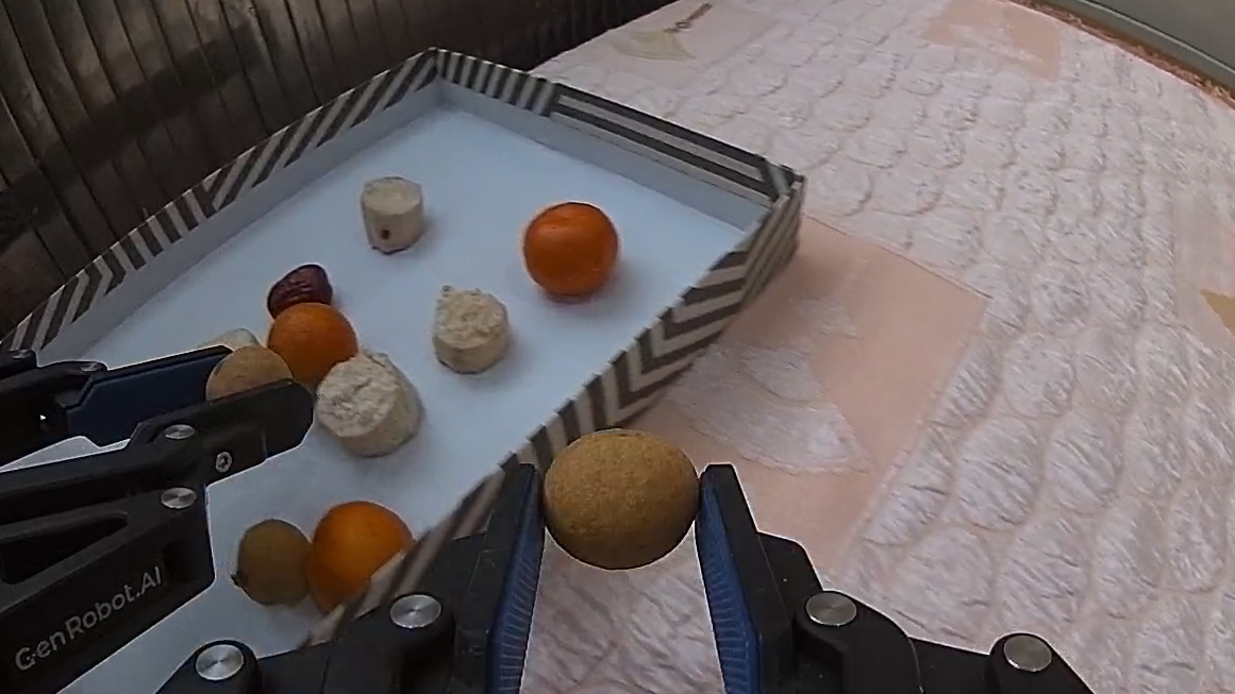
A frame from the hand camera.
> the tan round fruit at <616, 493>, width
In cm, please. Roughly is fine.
3 centimeters
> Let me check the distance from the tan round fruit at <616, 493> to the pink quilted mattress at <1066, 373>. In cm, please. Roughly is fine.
19 centimeters
